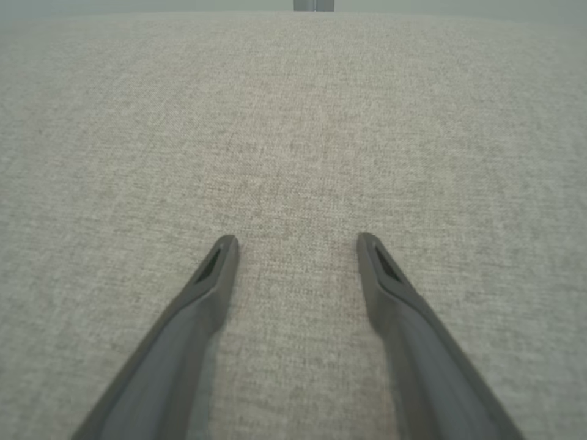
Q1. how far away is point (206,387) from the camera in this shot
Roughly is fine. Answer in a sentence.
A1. Along the camera's viewing axis, point (206,387) is 76 millimetres out.

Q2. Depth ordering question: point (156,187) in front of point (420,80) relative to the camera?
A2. yes

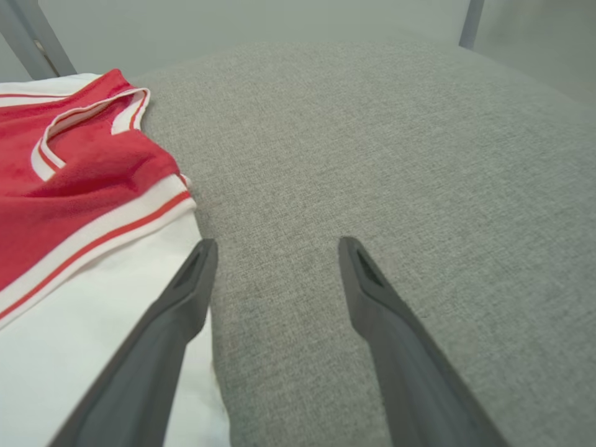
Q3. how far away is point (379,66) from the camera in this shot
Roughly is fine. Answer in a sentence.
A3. Along the camera's viewing axis, point (379,66) is 261 millimetres out.

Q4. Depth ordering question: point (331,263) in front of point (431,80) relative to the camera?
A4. yes

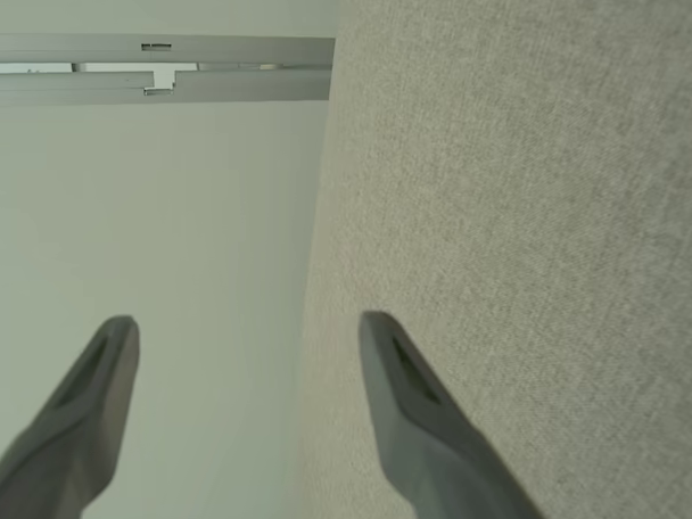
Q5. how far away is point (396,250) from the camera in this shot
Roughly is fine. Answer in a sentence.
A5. Along the camera's viewing axis, point (396,250) is 281 millimetres out.

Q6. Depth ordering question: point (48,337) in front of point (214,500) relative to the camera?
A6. yes

